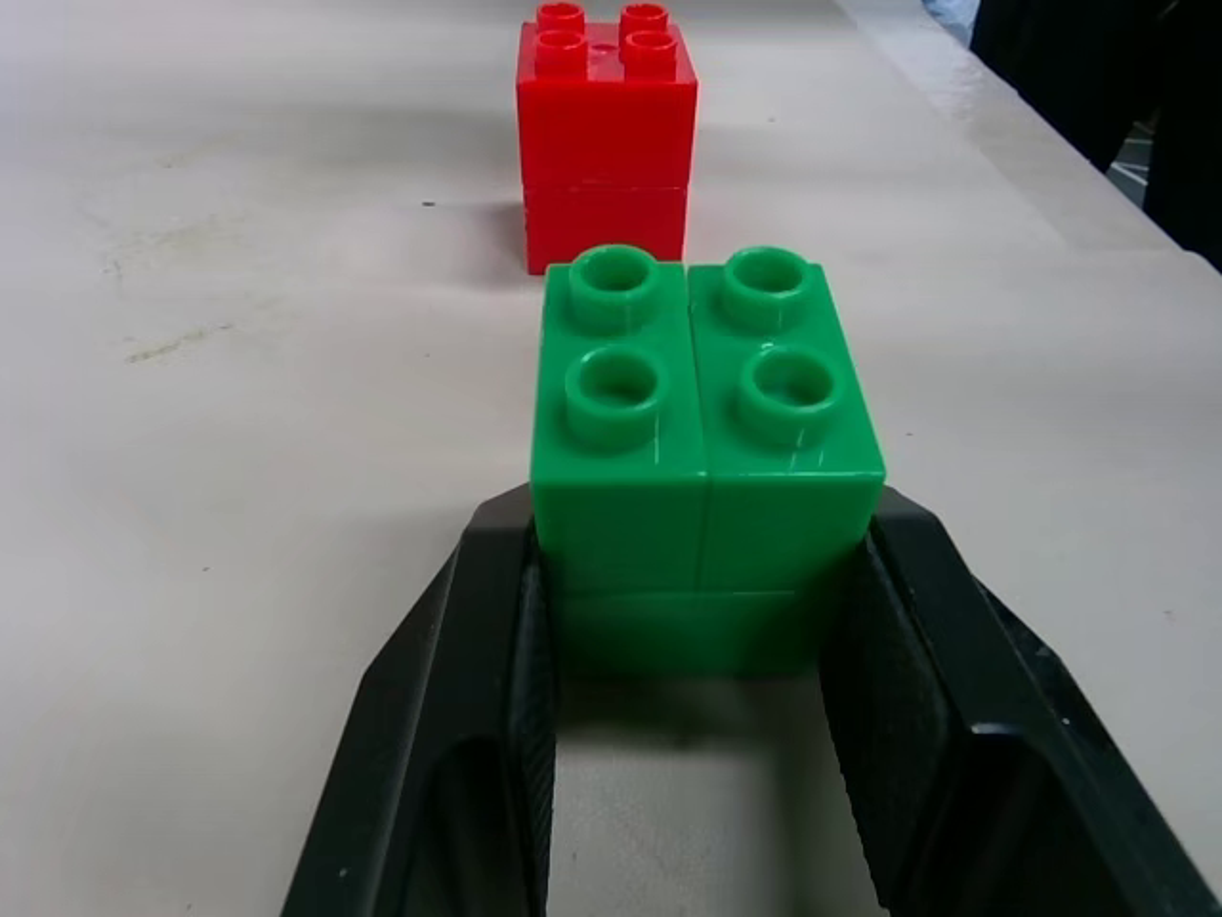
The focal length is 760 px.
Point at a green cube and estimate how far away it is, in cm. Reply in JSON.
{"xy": [617, 463], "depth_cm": 7.1}
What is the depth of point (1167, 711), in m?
0.083
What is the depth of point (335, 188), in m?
0.167
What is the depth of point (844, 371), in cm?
7.9
